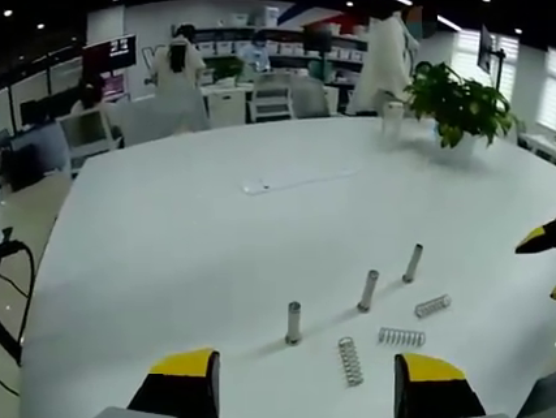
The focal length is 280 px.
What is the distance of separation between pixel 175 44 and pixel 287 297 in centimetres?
244.8

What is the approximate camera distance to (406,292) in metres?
0.321

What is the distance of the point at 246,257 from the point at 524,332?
41.5cm

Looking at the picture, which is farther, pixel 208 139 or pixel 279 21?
pixel 279 21

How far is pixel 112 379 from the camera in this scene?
21.3 cm

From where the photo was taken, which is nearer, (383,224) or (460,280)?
(460,280)

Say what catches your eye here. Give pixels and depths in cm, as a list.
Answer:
- potted plant (460,102): 65.0 cm
- pins (369,289): 28.2 cm

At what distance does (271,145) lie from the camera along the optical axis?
0.869m

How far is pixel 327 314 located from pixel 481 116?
76.2cm

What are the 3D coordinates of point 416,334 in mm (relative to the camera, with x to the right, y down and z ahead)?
(153, 140, 258)

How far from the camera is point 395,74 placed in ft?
4.330

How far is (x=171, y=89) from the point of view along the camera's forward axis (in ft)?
7.001

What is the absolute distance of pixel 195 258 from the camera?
38.9cm

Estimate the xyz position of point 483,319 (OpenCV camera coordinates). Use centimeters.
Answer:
(26.4, 14.1, 26.2)

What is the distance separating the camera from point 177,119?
1223 millimetres

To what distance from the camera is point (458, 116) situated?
0.675 meters

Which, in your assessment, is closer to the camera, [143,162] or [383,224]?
[383,224]

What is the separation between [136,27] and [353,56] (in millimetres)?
4580
